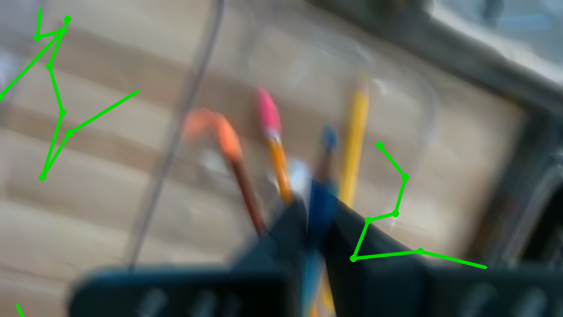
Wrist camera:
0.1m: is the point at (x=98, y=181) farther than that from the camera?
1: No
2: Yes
2
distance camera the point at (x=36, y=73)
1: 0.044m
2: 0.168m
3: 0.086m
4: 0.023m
2
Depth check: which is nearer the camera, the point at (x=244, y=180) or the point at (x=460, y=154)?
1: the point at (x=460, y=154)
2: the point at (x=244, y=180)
2
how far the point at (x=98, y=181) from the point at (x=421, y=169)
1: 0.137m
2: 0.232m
2
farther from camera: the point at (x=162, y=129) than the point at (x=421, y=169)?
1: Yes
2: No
2
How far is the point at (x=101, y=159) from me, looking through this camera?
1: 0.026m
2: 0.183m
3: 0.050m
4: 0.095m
2
